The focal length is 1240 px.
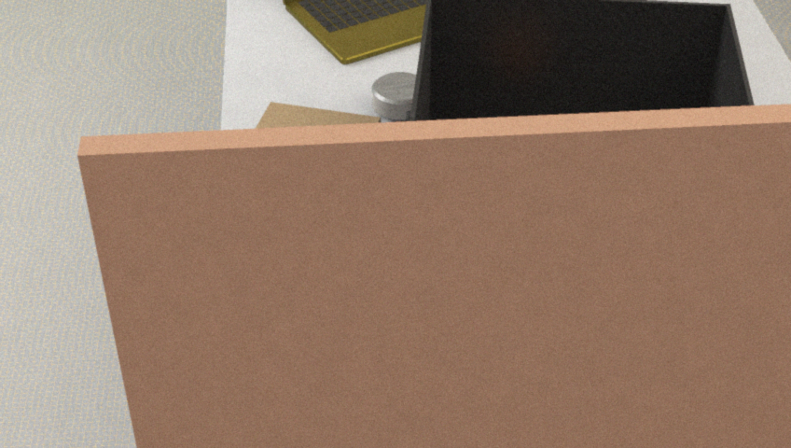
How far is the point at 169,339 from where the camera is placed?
859 millimetres

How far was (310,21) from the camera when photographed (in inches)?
78.93

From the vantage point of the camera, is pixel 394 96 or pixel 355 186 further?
pixel 394 96

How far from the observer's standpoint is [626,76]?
171.0 centimetres

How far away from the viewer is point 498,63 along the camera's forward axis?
171.5cm

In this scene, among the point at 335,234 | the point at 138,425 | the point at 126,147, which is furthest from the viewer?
the point at 138,425

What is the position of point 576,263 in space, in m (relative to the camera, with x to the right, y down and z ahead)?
(0.124, 0.027, 0.845)

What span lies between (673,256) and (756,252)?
0.058 metres

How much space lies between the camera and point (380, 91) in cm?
180.6

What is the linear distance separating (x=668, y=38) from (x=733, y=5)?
0.463 meters

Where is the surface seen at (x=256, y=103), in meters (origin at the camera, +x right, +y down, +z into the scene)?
(-0.208, -0.180, 1.844)

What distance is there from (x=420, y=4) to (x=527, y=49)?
1.295ft

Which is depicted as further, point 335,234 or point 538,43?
point 538,43

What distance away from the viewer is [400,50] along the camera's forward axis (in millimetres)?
1957

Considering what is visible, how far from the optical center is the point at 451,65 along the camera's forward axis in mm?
1725

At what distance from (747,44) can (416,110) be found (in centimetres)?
76.4

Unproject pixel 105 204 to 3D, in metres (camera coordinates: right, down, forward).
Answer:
(-0.183, -0.012, 0.780)

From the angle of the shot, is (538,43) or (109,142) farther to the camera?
(538,43)

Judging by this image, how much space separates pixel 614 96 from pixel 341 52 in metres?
0.446

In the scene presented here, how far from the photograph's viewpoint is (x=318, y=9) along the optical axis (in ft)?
6.669

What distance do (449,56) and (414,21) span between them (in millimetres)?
305

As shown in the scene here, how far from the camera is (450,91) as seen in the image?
175.2cm

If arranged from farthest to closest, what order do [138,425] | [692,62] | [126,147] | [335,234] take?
[692,62] > [138,425] > [335,234] > [126,147]
